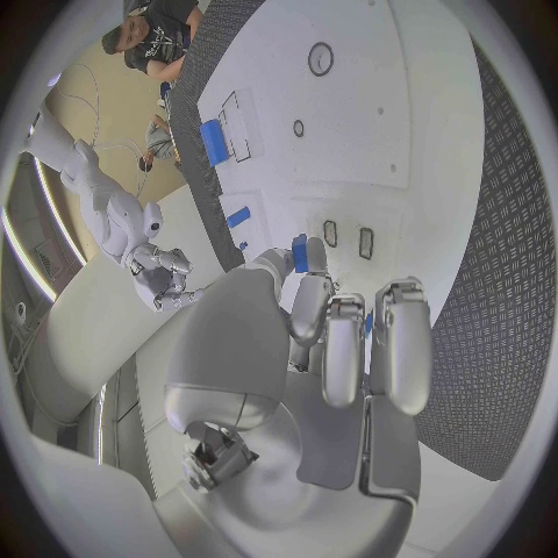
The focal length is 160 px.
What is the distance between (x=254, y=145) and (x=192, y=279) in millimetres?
1577

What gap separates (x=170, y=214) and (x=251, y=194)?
1.38 meters

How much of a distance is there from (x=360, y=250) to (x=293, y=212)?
0.278 feet

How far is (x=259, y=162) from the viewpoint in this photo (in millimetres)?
176

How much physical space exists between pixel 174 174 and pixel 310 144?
2774mm

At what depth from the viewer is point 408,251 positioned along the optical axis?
97 mm

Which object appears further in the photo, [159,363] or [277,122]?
[159,363]

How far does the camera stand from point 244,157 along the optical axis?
16.3 cm

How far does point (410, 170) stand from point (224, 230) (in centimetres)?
44.3

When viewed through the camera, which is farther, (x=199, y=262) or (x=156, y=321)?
(x=199, y=262)

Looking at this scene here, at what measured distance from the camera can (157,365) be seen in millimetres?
1031

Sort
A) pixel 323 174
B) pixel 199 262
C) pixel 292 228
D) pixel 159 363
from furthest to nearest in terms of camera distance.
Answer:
pixel 199 262
pixel 159 363
pixel 292 228
pixel 323 174

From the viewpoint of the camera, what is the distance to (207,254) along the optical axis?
1488 millimetres

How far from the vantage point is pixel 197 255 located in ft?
4.64

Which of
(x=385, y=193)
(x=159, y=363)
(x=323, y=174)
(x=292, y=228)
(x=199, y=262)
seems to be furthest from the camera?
(x=199, y=262)

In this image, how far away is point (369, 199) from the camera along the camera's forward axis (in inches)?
4.03

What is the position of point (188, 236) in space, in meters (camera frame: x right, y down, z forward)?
(-0.874, -0.345, 1.308)

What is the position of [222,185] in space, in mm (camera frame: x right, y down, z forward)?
(-123, -160, 289)

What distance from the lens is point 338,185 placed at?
0.12 metres

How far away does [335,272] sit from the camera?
0.17 meters

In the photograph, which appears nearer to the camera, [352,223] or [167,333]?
[352,223]

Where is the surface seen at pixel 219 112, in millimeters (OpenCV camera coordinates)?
(-99, -213, 180)

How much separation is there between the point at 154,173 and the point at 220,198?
2547 millimetres
